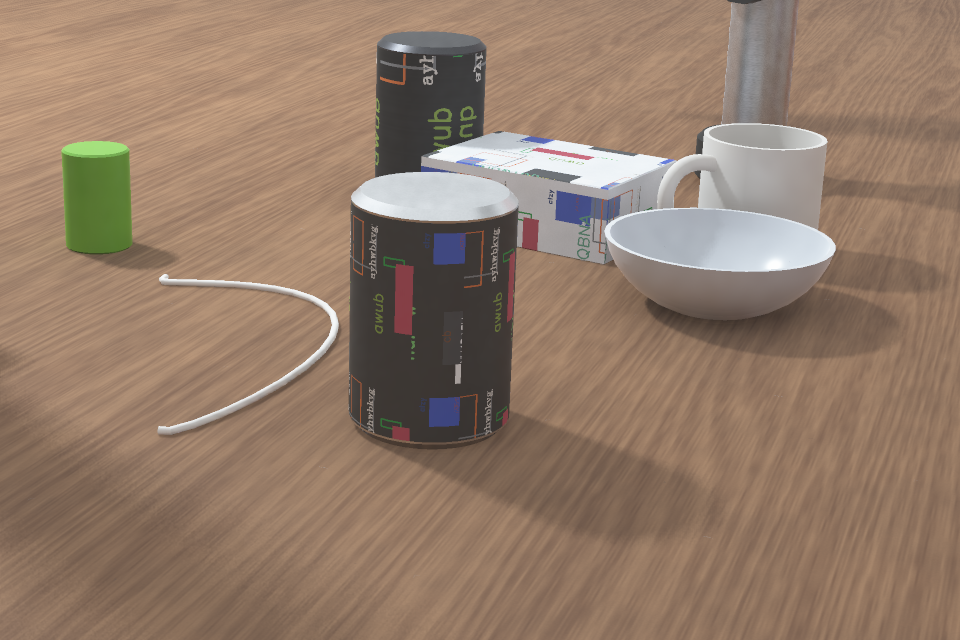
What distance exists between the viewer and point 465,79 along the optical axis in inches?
42.95

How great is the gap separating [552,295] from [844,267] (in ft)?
0.655

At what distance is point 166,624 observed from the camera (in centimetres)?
57.7

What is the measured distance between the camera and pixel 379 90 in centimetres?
110.8

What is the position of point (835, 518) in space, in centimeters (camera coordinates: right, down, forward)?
(14.6, 8.2, 67.8)

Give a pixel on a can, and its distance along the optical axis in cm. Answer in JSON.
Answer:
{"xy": [426, 96], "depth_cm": 108.6}

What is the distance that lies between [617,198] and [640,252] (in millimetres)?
52

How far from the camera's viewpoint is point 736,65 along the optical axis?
118.6cm

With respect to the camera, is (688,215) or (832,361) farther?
(688,215)

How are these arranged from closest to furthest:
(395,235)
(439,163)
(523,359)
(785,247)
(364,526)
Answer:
1. (364,526)
2. (395,235)
3. (523,359)
4. (785,247)
5. (439,163)

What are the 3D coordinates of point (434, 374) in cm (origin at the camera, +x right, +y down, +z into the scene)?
(-2.0, 2.4, 71.5)

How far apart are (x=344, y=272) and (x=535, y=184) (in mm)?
134

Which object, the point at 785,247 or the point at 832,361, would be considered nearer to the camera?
the point at 832,361

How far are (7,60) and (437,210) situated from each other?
1.005 m

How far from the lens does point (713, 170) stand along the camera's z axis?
1002 millimetres

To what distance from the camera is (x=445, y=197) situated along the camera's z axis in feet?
2.343

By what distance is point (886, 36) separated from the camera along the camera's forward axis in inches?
75.61

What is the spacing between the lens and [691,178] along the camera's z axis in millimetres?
1227
